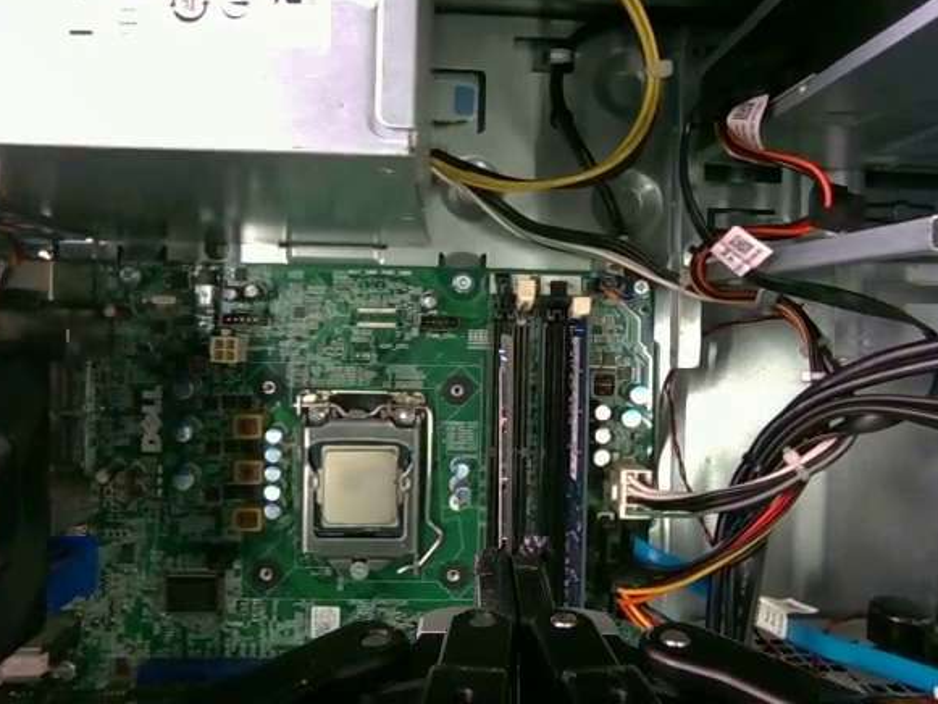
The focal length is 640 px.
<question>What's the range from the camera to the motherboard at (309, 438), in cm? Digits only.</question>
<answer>25.1</answer>
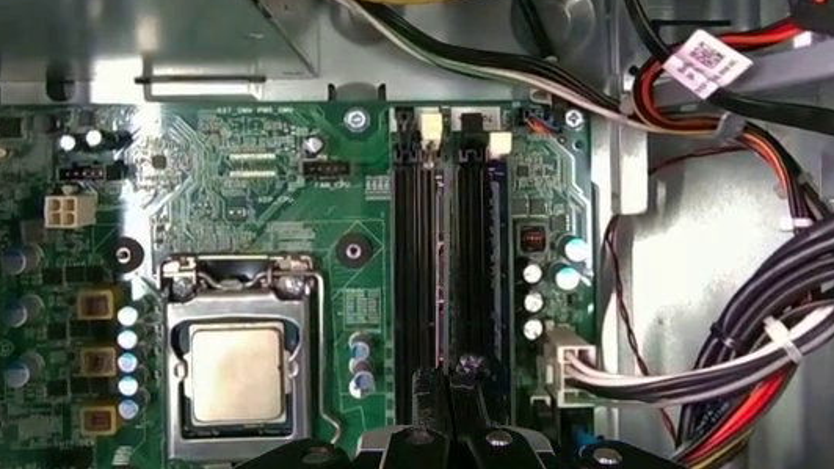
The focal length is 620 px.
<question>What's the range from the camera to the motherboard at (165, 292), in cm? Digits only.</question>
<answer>20.0</answer>
